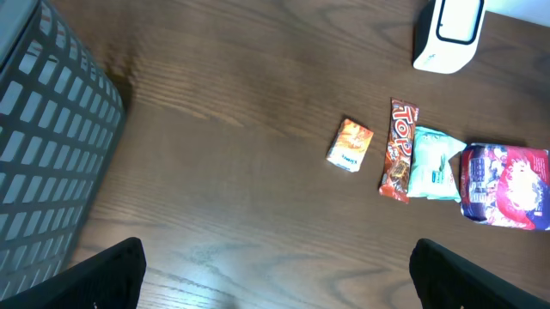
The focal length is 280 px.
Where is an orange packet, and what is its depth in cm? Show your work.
Position in the image: (348, 149)
Endpoints: (341, 166), (359, 125)
Size in the image = sqrt((359 - 341)^2 + (166 - 125)^2) = 45 px
Real size: about 7.6 cm
Depth = focal length * real size / size in the image = 280 * 7.6 / 45 = 47.3 cm
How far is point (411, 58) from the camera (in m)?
0.526
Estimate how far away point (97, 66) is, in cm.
33.4
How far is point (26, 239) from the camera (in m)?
0.284
